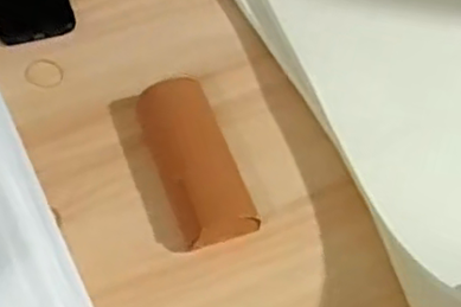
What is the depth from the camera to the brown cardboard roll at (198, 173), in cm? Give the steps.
Edges: (163, 80), (226, 241)
Real size across the line of sight: about 15.2 cm
Size in the image = sqrt((226 - 163)^2 + (241 - 80)^2) = 173 px
Focal length: about 780 px
Depth = focal length * real size / size in the image = 780 * 15.2 / 173 = 68.5 cm
